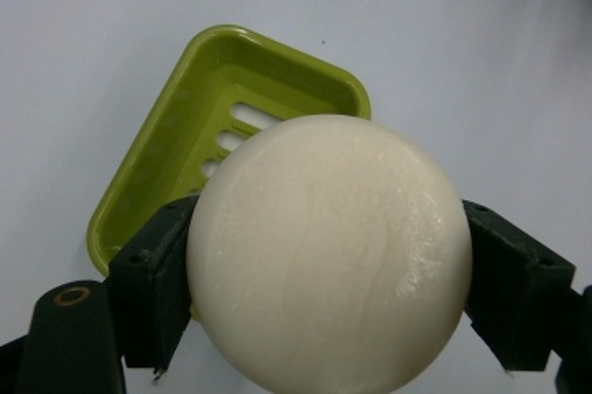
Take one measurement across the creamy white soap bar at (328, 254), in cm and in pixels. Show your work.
True span ≈ 6.1 cm
Opposite edges: (188, 254), (471, 254)
Span in the image = 471 − 188 = 283 px
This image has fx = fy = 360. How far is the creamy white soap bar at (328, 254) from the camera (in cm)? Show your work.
Depth = focal length × true span / span in the image = 360 × 6.1 / 283 = 7.8 cm
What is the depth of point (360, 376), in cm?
7.1
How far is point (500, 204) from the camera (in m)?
0.20
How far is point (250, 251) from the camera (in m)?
0.07
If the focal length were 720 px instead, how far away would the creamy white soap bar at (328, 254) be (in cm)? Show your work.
Depth = focal length × true span / span in the image = 720 × 6.1 / 283 = 15.5 cm
